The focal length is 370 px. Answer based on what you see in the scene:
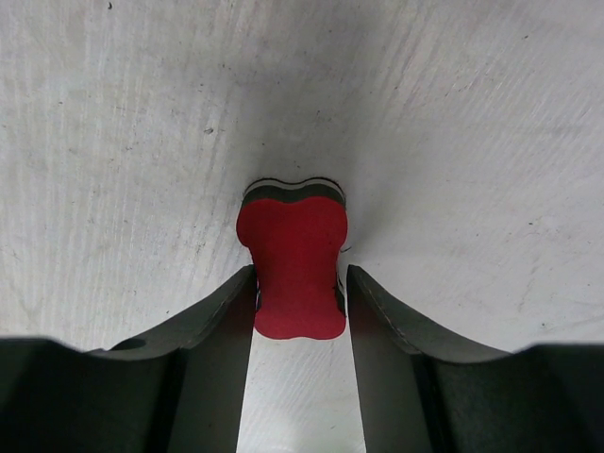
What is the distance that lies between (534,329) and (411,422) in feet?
0.49

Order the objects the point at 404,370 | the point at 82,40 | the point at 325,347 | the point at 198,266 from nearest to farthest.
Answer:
the point at 404,370 → the point at 82,40 → the point at 198,266 → the point at 325,347

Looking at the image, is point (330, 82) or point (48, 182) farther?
point (48, 182)

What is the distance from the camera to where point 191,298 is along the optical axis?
173 millimetres

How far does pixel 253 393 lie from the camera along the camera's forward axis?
8.61 inches

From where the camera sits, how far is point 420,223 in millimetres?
145

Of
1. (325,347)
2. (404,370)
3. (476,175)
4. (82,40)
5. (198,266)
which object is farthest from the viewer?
(325,347)

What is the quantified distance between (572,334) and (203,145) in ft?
0.64

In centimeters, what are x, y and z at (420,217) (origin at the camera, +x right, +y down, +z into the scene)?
(4.6, -0.5, 14.4)

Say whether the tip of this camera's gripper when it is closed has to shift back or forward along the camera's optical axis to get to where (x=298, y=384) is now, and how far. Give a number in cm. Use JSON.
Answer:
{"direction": "forward", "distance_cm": 6.3}

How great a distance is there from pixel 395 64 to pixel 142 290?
14.2 cm

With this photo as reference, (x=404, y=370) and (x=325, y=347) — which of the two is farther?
(x=325, y=347)

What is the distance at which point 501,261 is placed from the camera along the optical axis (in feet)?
0.51

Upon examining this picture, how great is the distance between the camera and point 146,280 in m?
0.17

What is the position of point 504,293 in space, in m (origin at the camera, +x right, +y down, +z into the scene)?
(0.091, 0.028, 0.166)

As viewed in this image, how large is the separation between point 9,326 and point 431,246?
0.693ft

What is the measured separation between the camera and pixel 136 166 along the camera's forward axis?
133 mm

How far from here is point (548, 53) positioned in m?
0.11

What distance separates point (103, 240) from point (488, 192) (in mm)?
155

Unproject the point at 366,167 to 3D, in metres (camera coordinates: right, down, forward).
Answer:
(0.023, -0.023, 0.132)

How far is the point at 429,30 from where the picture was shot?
106 millimetres

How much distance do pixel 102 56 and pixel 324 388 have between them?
7.57 inches

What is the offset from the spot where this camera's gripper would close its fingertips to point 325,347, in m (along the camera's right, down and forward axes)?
(0.013, 0.043, 0.042)

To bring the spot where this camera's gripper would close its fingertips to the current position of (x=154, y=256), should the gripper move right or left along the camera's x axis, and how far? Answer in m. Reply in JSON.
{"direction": "left", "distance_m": 0.063}

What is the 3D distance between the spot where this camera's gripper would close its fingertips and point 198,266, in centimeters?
4.6

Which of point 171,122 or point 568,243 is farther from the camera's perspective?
point 568,243

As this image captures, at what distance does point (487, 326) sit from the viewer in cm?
17.9
